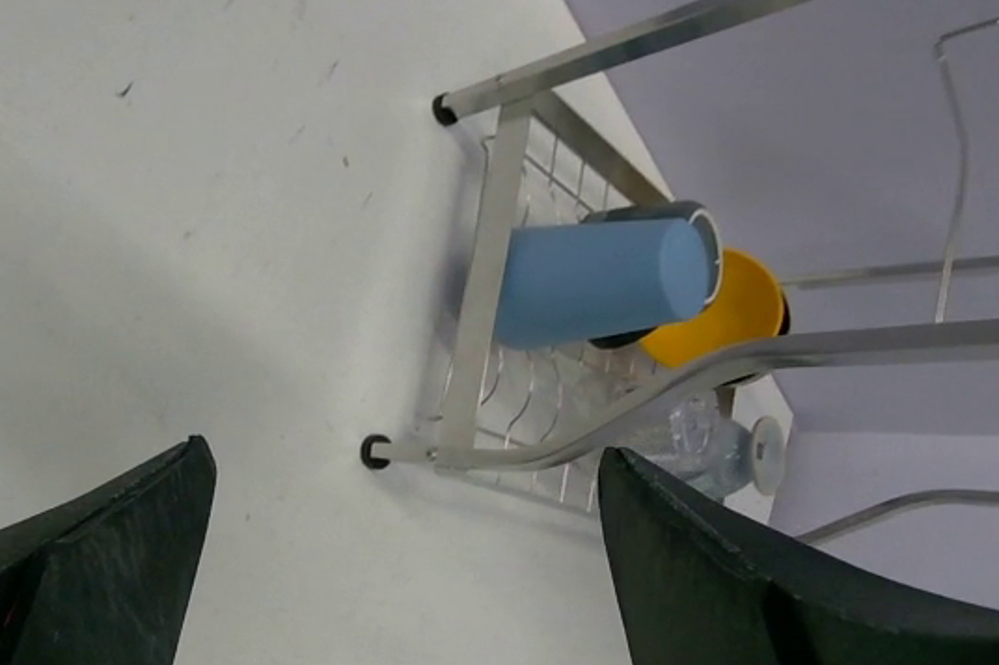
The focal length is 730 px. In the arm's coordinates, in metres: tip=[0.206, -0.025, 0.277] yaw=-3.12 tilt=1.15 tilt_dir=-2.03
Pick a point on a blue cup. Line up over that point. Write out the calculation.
Blue cup: at (604, 285)
Going straight down, the gripper lands at: (8, 430)
Gap right in the image: about 0.274 m
Gap up in the image: about 0.088 m
Image right, in the arm's axes = (cos(yaw), sin(yaw)) = (cos(-3.12), sin(-3.12)) = (-1.000, -0.022)
Image up, in the arm's axes = (-sin(yaw), cos(yaw)) = (0.022, -1.000)
Move = gap right * image right + gap up * image up = 0.274 * (-1.000, -0.022) + 0.088 * (0.022, -1.000) = (-0.272, -0.094) m
Target = tip + move = (0.206, -0.025) + (-0.272, -0.094) = (-0.066, -0.119) m
Length of the move = sqrt((-0.272)^2 + (-0.094)^2) = 0.288 m
Lined up already (within 0.02 m)? 0.288 >= 0.02, so no
